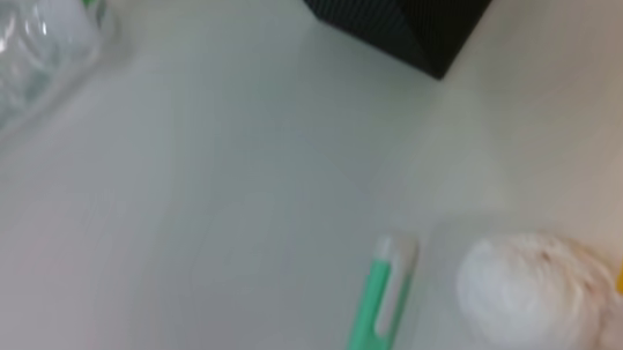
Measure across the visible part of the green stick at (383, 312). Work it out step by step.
Real span ≈ 1.6 cm
Endpoints: (359, 306), (399, 317)
Span in pixels = √((399 - 359)² + (317 - 306)²) = 41 px
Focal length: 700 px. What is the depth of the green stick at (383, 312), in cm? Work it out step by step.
Depth = focal length × real span / span in pixels = 700 × 1.6 / 41 = 27.3 cm
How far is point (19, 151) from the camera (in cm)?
35.1
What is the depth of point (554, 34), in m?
0.291
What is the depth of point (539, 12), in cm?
29.7
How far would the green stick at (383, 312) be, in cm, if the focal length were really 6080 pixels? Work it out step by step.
Depth = focal length × real span / span in pixels = 6080 × 1.6 / 41 = 237.3 cm
